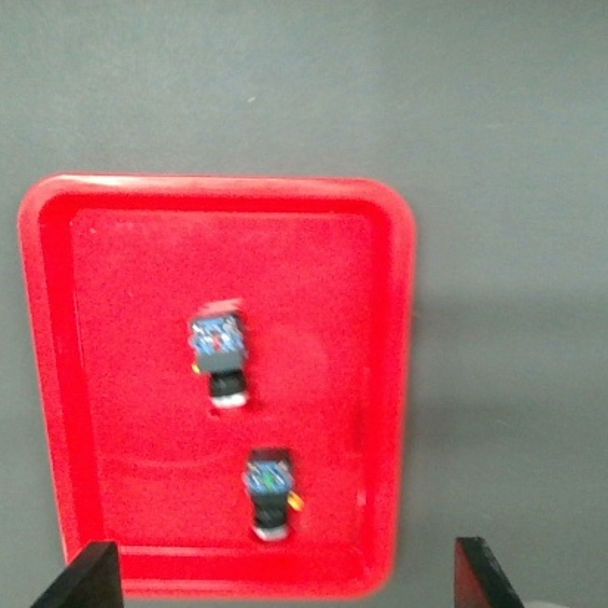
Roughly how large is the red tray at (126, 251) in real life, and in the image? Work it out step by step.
Physical span ~ 26.2 cm
Edges: (40, 384), (405, 389)
Apparent span = sqrt((405 - 40)**2 + (389 - 384)**2) = 365 px
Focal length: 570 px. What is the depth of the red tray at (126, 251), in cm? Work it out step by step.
Distance from the camera = focal length * physical span / apparent span = 570 * 26.2 / 365 = 40.9 cm
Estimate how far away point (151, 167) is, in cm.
38.7
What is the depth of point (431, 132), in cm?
38.4
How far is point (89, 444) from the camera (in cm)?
44.4
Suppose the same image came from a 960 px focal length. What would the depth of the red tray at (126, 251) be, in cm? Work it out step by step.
Distance from the camera = focal length * physical span / apparent span = 960 * 26.2 / 365 = 68.9 cm
